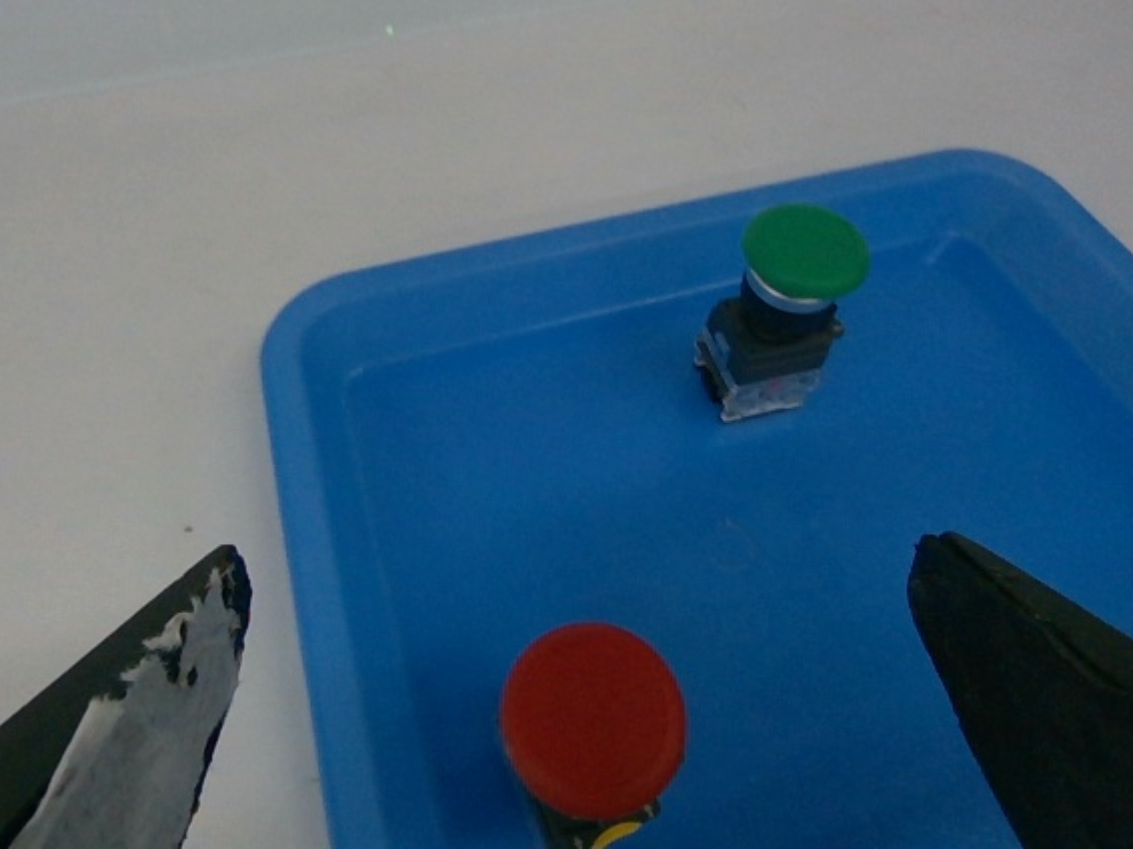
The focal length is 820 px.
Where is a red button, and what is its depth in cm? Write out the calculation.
Position in the image: (593, 721)
Opposite edges: (515, 769), (679, 689)
Apparent span = √((679 − 515)² + (769 − 689)²) = 182 px
Actual span ≈ 3.7 cm
Distance from the camera = focal length × actual span / apparent span = 820 × 3.7 / 182 = 16.7 cm
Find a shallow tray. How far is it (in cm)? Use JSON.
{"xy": [293, 411], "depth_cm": 25.8}
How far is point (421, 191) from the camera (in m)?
0.368
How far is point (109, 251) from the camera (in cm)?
34.5
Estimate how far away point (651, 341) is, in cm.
31.2
